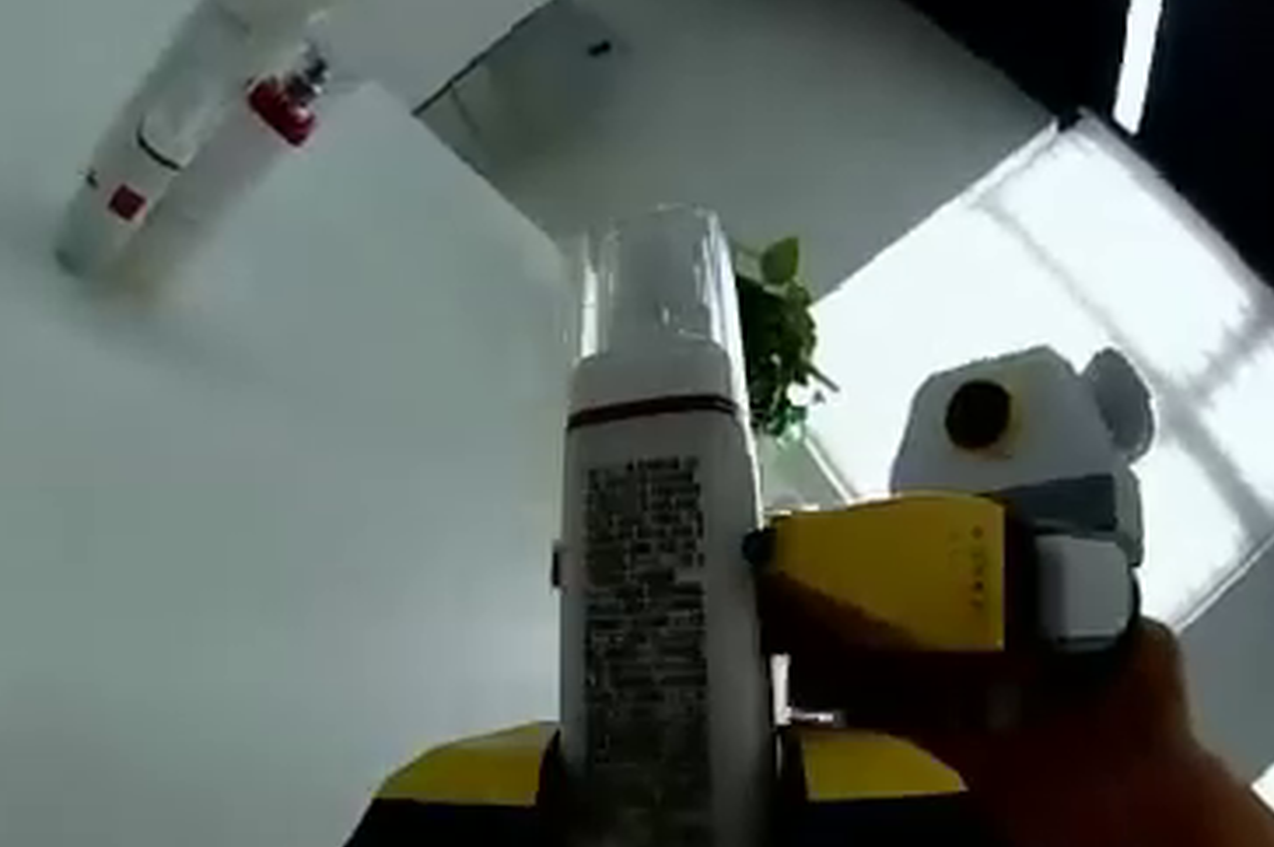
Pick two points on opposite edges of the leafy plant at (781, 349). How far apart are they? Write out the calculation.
Actual size ≈ 30.6 cm
Opposite edges: (762, 252), (797, 427)
Size in pixels = √((797 − 762)² + (427 − 252)²) = 178 px
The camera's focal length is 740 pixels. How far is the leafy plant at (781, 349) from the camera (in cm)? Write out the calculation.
Depth = focal length × actual size ÷ size in pixels = 740 × 30.6 ÷ 178 = 127.2 cm
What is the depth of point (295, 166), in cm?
60.7
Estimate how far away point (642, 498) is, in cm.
10.5
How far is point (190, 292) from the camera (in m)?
0.36
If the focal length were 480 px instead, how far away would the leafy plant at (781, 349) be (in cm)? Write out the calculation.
Depth = focal length × actual size ÷ size in pixels = 480 × 30.6 ÷ 178 = 82.5 cm
